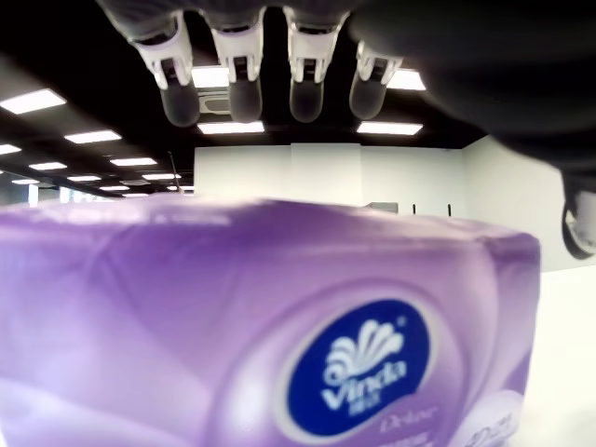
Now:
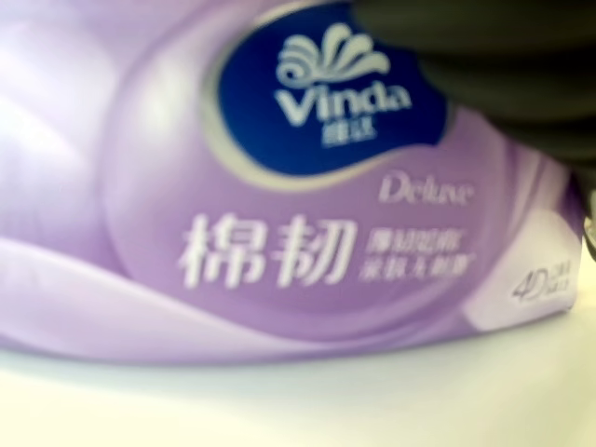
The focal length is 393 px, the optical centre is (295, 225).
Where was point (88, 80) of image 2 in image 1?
[178, 396]
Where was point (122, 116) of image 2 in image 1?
[210, 419]
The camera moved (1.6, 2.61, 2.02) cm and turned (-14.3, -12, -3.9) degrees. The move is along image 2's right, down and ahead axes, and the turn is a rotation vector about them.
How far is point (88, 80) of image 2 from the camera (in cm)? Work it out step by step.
In image 1: (178, 396)
Lens distortion: too large to triangulate
Depth by eye ≈ 3.5 cm
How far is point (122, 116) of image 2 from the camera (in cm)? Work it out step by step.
In image 1: (210, 419)
Lens distortion: too large to triangulate
Depth by eye ≈ 3.7 cm
